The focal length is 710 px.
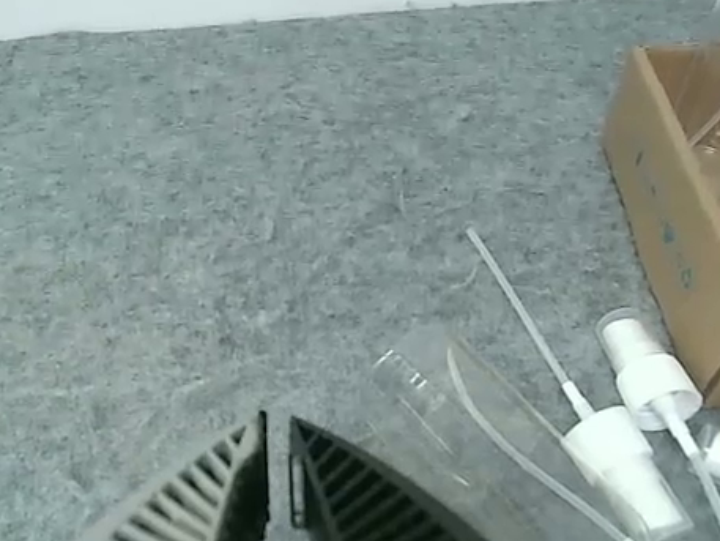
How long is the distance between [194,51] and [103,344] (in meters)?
0.216

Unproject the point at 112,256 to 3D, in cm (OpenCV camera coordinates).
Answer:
(-10.4, -0.6, 29.8)

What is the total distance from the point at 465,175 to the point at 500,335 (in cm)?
9.9

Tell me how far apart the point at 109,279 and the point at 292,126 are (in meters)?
0.131

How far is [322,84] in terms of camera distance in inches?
15.72

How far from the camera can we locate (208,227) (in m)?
0.310

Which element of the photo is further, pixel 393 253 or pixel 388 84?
pixel 388 84

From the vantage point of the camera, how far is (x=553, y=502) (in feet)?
0.725

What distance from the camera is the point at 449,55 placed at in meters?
0.419

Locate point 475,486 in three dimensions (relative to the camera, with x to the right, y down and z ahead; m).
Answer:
(0.037, 0.070, 0.226)

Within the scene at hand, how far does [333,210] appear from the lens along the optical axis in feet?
1.044

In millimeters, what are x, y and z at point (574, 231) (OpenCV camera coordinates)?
(92, -17, 308)

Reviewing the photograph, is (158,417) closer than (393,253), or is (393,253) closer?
(158,417)

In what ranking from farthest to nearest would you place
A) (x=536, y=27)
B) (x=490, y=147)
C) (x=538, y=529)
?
(x=536, y=27), (x=490, y=147), (x=538, y=529)

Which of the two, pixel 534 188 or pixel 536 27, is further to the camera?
pixel 536 27

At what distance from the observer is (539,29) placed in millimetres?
436

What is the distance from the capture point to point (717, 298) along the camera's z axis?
0.240 m

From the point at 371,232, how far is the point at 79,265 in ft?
0.401

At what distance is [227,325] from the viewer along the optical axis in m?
0.268

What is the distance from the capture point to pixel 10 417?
0.239 metres

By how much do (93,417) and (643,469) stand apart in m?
0.180

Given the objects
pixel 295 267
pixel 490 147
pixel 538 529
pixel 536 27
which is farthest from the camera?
pixel 536 27

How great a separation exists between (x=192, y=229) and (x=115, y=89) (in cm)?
13.0
